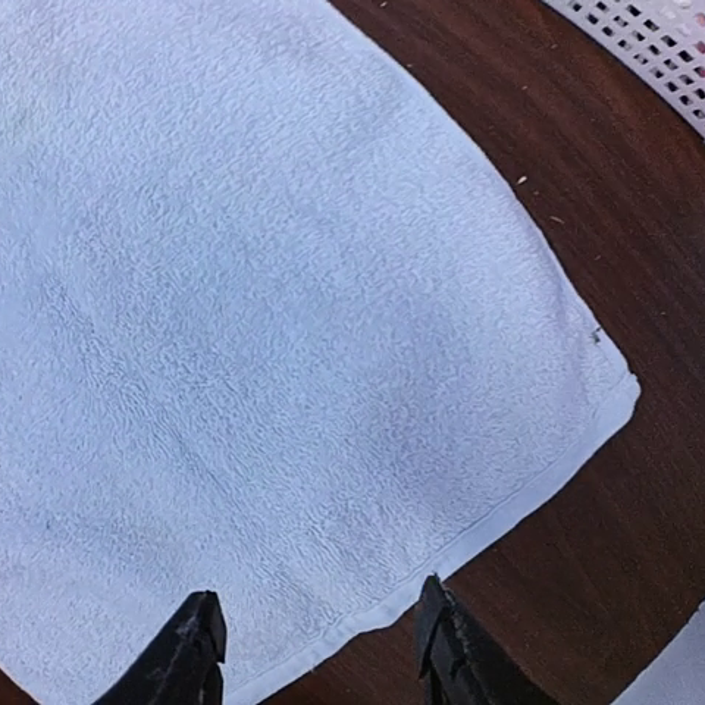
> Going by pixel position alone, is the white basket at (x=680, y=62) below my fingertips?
No.
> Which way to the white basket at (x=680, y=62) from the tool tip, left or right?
Right.
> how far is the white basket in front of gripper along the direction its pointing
About 0.139 m.
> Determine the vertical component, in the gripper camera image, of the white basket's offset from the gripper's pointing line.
0.145 m up.
